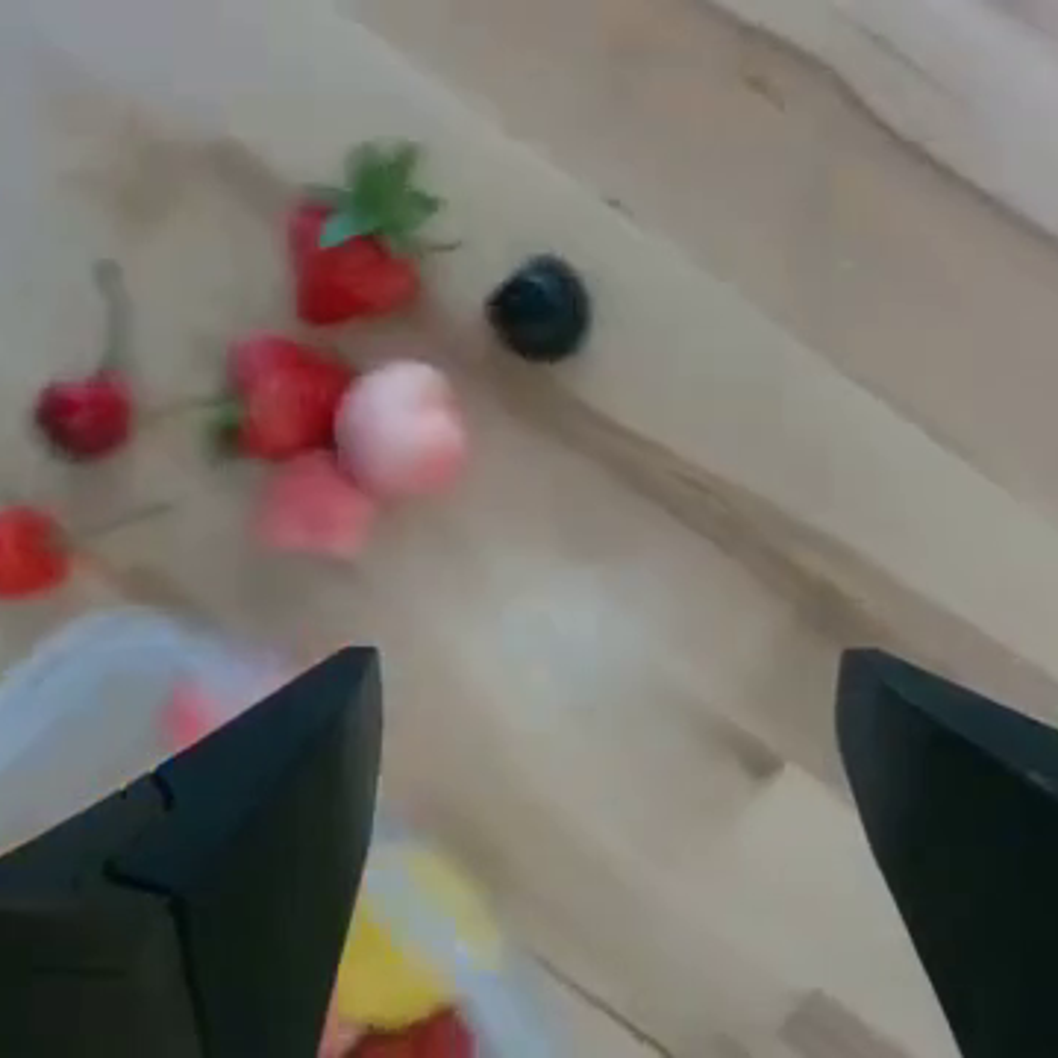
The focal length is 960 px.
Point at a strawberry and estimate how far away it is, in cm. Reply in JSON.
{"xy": [292, 380], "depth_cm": 23.3}
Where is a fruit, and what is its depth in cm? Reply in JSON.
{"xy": [533, 310], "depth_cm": 23.7}
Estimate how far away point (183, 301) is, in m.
0.263
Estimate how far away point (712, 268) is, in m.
0.247
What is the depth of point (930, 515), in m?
0.245
